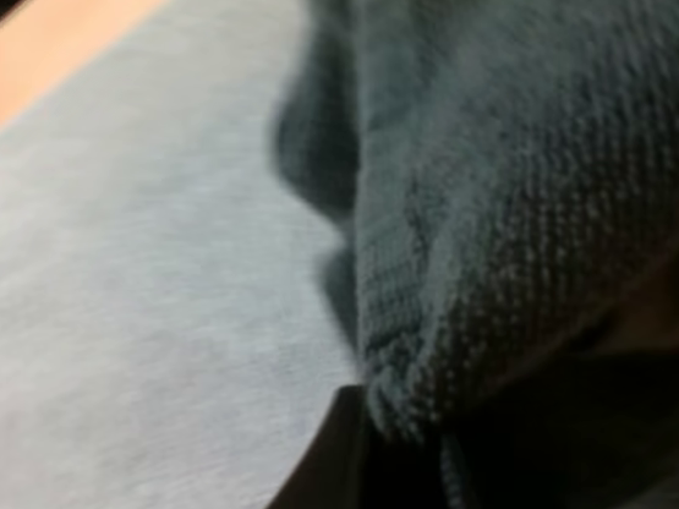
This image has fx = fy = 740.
[request] Relative to the point at (472,0), how far back does the point at (75,28) sit? I need it in centimetres.
[reply] 15.7 centimeters
[request] How far does the point at (463,59) lie from the point of view of this shot? I need it in centimetres.
[reply] 17.9 centimeters
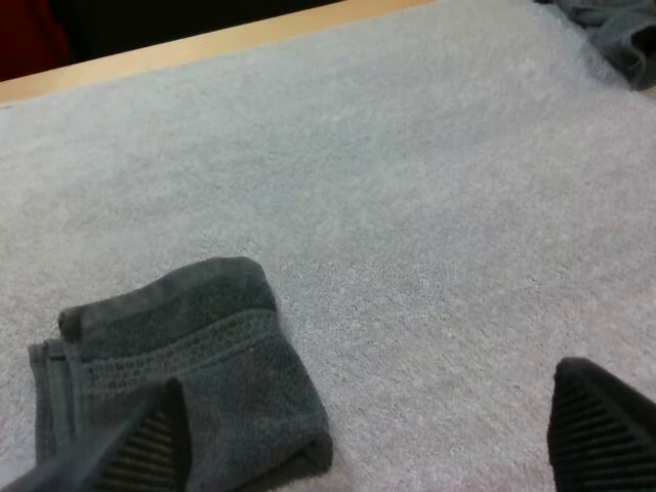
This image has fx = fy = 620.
[request] Relative to the point at (108,370), how far back does the point at (464,30) sit? I need it in centimetres.
[reply] 27.0 centimeters
[request] How far does the point at (3,117) lie from the point of view of this shot? I need it in centimetres.
[reply] 61.3 centimeters
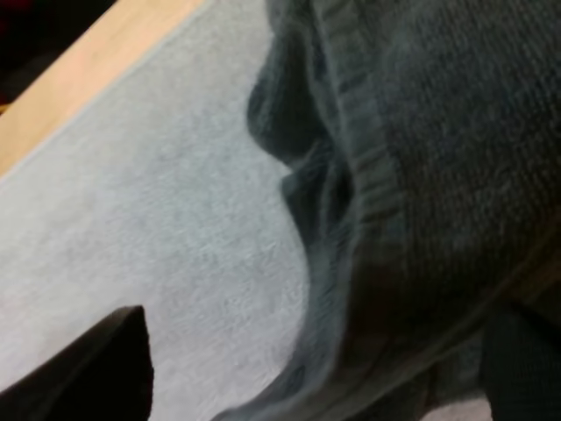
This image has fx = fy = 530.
[request] How far does the point at (289,208) lie from the point of view of this shot? I need it in centimetres.
[reply] 24.2 centimeters
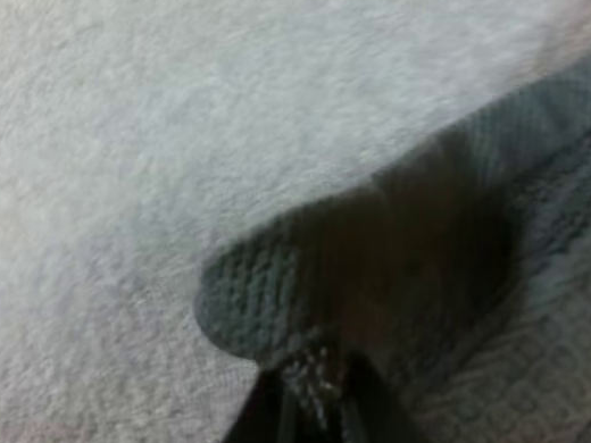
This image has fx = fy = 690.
[request] How far does the point at (485,60) lie from the point of view of this shot? I need it in centimetres.
[reply] 25.5 centimeters
